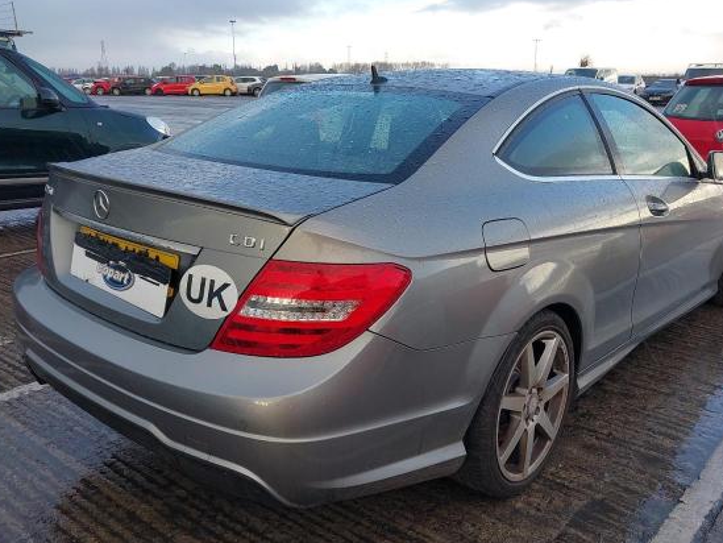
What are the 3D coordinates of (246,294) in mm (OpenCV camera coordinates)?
(-308, 62, 1918)

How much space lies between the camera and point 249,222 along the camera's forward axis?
1.96 m

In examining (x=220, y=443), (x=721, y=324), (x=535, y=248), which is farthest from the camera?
(x=721, y=324)

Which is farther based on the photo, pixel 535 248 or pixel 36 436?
pixel 36 436

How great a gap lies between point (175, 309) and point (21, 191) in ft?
16.4

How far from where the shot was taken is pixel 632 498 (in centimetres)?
259

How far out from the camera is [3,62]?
634 cm

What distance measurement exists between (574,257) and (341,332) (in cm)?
112

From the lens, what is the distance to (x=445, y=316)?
2.05 metres

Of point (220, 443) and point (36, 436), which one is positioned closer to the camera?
point (220, 443)

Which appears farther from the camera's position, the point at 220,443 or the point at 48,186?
the point at 48,186

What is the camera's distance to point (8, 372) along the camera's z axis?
3.57 metres

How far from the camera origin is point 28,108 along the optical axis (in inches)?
246

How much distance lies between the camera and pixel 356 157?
2.41 m

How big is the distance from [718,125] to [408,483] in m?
5.70

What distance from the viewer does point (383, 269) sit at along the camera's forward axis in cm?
192

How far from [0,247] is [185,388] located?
4940 millimetres

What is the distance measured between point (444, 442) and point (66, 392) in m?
1.26

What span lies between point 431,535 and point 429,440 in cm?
44

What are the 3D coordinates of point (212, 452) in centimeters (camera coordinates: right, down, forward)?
(-41, 50, 196)

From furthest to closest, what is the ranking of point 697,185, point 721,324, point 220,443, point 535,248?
point 721,324
point 697,185
point 535,248
point 220,443

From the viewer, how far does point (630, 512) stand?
252cm

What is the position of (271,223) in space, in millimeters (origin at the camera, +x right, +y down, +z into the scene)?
(-244, -131, 1939)
